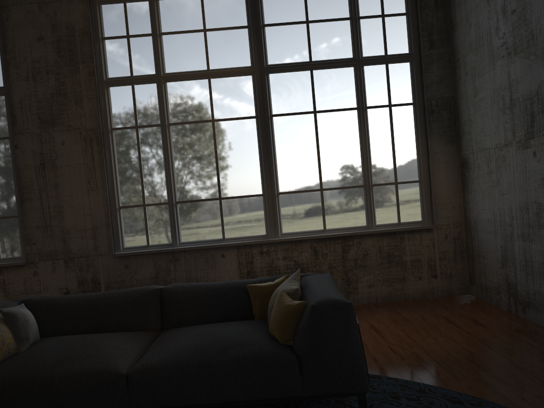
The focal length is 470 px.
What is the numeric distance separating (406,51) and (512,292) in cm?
334

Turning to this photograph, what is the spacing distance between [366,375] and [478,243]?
3.70 meters

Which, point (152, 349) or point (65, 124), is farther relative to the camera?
point (65, 124)

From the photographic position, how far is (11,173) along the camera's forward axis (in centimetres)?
620

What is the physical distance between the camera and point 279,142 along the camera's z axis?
20.6 ft

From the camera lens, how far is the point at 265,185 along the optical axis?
246 inches

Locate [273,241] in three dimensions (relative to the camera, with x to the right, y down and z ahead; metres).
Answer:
(0.02, 0.30, 6.16)

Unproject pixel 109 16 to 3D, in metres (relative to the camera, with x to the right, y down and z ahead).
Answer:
(-2.13, -2.66, 6.16)

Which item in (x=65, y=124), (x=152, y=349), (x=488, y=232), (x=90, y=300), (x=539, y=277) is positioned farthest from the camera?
(x=65, y=124)

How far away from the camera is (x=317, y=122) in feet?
20.6

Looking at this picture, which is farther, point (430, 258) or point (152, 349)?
point (430, 258)

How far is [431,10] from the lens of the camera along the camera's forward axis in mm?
6181

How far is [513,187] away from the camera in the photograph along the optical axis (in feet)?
16.4

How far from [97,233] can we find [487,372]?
15.8 feet

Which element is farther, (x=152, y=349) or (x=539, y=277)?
(x=539, y=277)

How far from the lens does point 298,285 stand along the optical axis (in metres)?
3.45

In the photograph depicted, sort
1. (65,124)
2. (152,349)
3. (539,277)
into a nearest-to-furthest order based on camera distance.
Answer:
1. (152,349)
2. (539,277)
3. (65,124)

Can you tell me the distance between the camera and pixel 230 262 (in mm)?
6235

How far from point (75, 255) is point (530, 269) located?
540 centimetres

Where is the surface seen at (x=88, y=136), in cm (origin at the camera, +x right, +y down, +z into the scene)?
(-239, -107, 614)

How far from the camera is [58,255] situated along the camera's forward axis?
243 inches

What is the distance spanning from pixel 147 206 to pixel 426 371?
4.05 meters

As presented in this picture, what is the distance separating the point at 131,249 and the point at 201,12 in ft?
10.7
